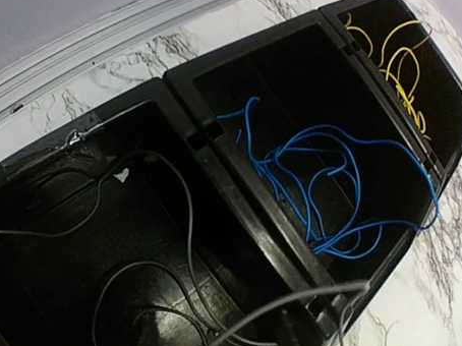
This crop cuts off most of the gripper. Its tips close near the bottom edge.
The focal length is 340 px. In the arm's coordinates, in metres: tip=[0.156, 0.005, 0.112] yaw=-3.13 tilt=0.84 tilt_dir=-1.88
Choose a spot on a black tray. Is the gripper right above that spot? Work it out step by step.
Black tray: pixel (308, 79)
Where the gripper would land: (159, 306)
Offset right in the image ≈ 0.090 m
Offset up in the image ≈ 0.144 m
Image right, in the arm's axes = (cos(yaw), sin(yaw)) = (cos(-3.13), sin(-3.13)) = (-1.000, -0.012)
Image up, in the arm's axes = (-sin(yaw), cos(yaw)) = (0.012, -1.000)
Move = offset right × image right + offset up × image up = 0.090 × (-1.000, -0.012) + 0.144 × (0.012, -1.000) = (-0.088, -0.145) m
New position = tip + move = (0.156, 0.005) + (-0.088, -0.145) = (0.068, -0.140) m
Length of the move = √((-0.088)² + (-0.145)²) = 0.170 m
Lined up (within 0.02 m)? 0.170 ≥ 0.02, so no
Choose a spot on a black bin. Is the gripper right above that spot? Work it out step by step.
Black bin: pixel (374, 11)
Where the gripper would land: (159, 306)
Offset right in the image ≈ 0.160 m
Offset up in the image ≈ 0.219 m
Image right, in the arm's axes = (cos(yaw), sin(yaw)) = (cos(-3.13), sin(-3.13)) = (-1.000, -0.012)
Image up, in the arm's axes = (-sin(yaw), cos(yaw)) = (0.012, -1.000)
Move = offset right × image right + offset up × image up = 0.160 × (-1.000, -0.012) + 0.219 × (0.012, -1.000) = (-0.157, -0.221) m
New position = tip + move = (0.156, 0.005) + (-0.157, -0.221) = (-0.001, -0.216) m
Length of the move = √((-0.157)² + (-0.221)²) = 0.271 m
Lined up (within 0.02 m)? 0.271 ≥ 0.02, so no
